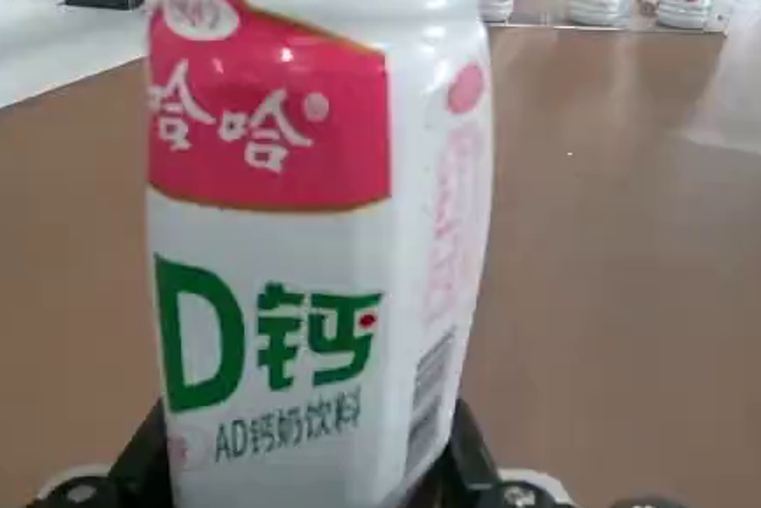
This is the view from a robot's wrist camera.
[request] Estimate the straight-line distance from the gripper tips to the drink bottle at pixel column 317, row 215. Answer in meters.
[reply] 0.087
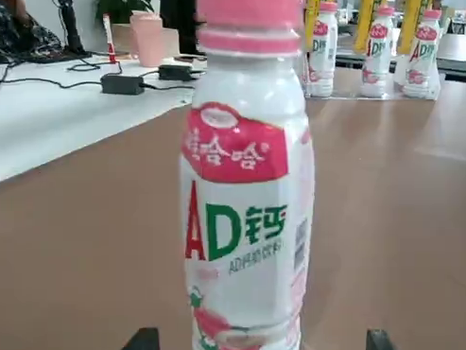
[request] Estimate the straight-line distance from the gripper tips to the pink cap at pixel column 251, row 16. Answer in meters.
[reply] 0.123
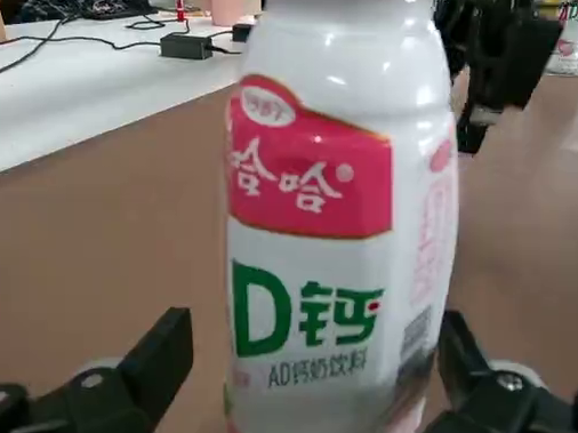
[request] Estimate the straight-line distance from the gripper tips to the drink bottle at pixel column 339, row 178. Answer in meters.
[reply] 0.089
